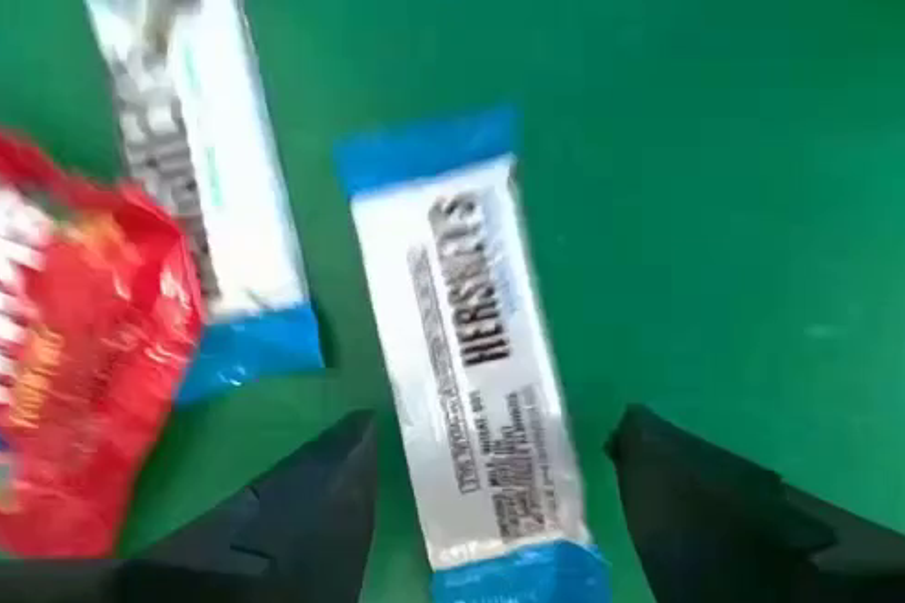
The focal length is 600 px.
If a cloth is pulled across the picture starting from the left edge, which gets covered first: the white-and-blue bar or the red packet at (4, 359)?

the red packet

Horizontally speaking, is the red packet at (4, 359) between the white-and-blue bar and the left edge of the image?

yes

